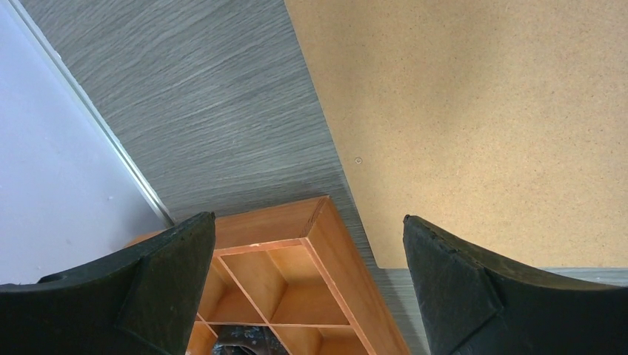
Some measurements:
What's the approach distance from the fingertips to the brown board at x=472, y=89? 0.063 metres.
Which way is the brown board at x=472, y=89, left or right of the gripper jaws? Right.
